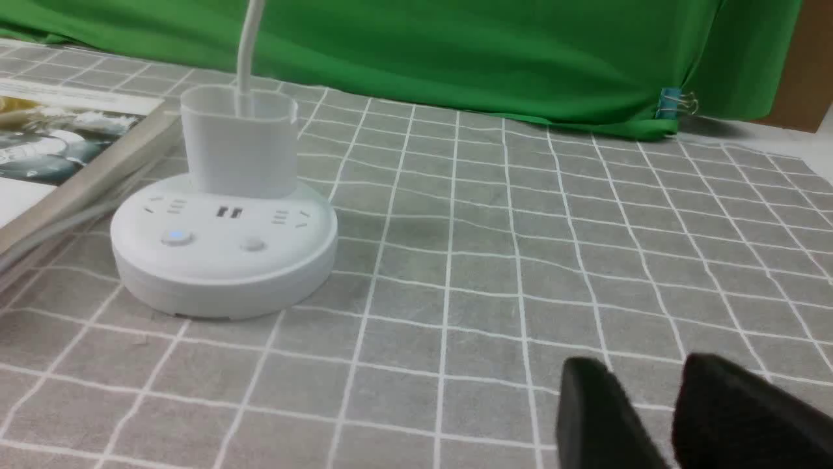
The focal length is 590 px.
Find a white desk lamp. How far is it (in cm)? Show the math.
Pixel: (225, 254)
Opposite edges: (123, 202), (295, 144)
Apparent span = sqrt((295 - 123)^2 + (202 - 144)^2) = 182 px
Physical span: about 11.4 cm
Distance = focal length * physical span / apparent span = 590 * 11.4 / 182 = 37.0 cm
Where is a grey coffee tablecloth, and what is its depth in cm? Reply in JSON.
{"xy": [455, 293], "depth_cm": 39.5}
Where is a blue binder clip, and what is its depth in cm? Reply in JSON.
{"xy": [674, 103], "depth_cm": 65.9}
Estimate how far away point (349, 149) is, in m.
0.548
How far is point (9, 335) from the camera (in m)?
0.311
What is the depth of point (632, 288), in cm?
42.8
